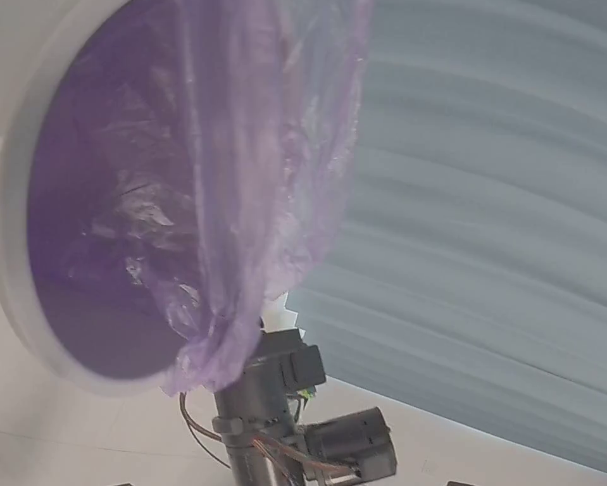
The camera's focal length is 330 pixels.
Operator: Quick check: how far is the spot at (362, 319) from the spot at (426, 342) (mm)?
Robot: Roughly 240 mm.
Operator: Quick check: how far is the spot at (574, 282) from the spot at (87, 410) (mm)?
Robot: Roughly 1049 mm.
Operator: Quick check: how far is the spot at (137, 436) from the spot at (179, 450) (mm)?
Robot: Roughly 244 mm.
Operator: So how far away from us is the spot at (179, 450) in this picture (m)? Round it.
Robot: Somewhere near 0.85 m.
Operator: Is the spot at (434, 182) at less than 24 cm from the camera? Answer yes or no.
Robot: No.
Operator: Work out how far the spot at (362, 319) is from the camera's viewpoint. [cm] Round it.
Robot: I'd say 116 cm.
